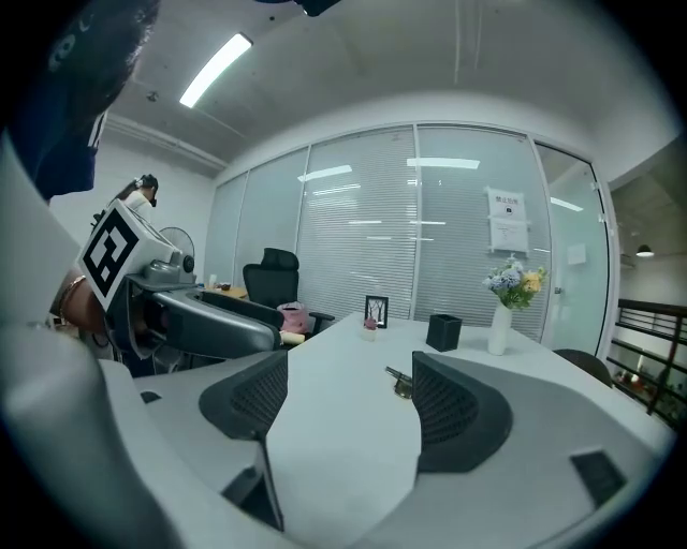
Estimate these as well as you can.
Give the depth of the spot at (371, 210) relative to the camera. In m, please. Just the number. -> 1.239
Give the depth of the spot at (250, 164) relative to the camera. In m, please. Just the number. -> 1.917
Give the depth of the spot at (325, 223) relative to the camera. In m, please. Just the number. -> 1.397
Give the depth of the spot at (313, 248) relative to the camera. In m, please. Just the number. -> 1.439
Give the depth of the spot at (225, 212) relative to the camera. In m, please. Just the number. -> 2.076
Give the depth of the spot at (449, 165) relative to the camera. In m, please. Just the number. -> 0.997
